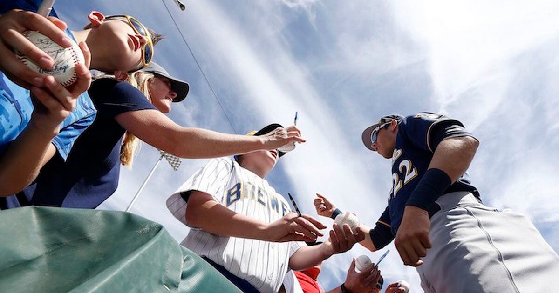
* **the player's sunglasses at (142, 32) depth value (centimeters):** 77
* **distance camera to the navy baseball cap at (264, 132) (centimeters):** 143
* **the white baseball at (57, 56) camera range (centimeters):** 54
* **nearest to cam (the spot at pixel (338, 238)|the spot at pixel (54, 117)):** spot at pixel (54, 117)
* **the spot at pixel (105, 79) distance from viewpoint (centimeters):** 79
